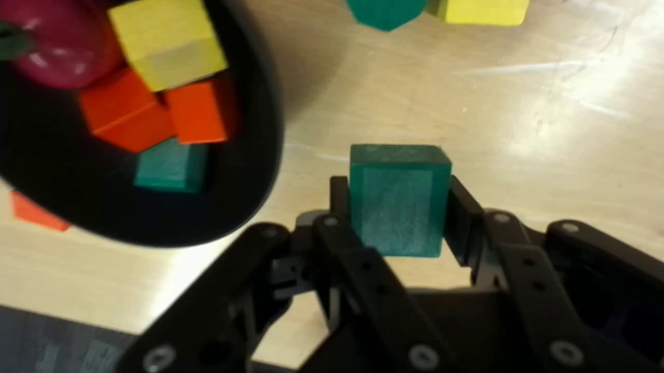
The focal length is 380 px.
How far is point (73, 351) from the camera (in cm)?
219.0
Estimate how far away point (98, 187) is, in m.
0.23
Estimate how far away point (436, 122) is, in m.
0.23
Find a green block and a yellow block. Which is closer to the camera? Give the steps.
Green block: at (397, 217), depth ~ 14.7 cm
Yellow block: at (170, 44), depth ~ 17.7 cm
Depths: 14.7 < 17.7
Answer: green block
